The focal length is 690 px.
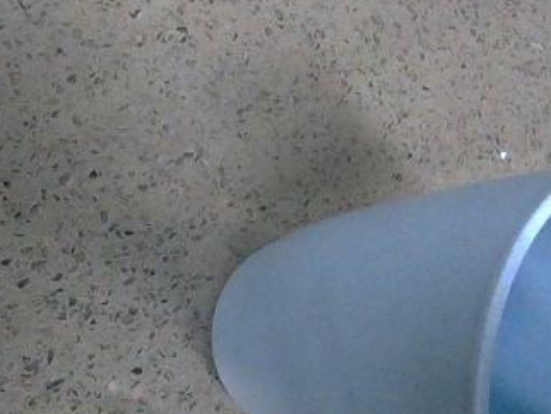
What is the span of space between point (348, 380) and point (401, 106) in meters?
0.134

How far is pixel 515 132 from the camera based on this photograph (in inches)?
10.59

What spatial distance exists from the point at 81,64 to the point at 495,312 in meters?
0.123

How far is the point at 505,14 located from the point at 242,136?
13.1 cm

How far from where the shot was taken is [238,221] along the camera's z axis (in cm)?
19.7

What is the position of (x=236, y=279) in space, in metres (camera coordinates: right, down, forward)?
(-0.011, 0.020, 0.184)

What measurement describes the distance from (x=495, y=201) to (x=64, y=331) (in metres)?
0.108

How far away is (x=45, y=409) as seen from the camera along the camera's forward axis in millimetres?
163

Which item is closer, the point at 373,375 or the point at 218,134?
the point at 373,375

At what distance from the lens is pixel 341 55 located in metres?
0.223

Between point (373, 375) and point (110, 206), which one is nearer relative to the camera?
point (373, 375)

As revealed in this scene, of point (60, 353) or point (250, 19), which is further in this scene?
point (250, 19)

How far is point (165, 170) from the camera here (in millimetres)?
185

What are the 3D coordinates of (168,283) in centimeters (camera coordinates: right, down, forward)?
(-2.9, 2.1, 18.4)

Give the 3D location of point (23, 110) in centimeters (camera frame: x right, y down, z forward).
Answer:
(-6.3, -2.4, 16.5)

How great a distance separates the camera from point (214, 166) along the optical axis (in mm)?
194

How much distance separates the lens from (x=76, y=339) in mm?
168

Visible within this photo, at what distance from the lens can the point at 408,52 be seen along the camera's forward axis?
0.788 ft

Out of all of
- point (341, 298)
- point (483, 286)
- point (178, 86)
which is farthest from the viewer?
point (178, 86)

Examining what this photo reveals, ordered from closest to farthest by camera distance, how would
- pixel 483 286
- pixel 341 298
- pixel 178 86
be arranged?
pixel 483 286 → pixel 341 298 → pixel 178 86

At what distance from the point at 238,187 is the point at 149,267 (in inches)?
1.42

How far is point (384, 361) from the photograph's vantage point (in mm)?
113

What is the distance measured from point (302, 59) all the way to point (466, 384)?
0.139m
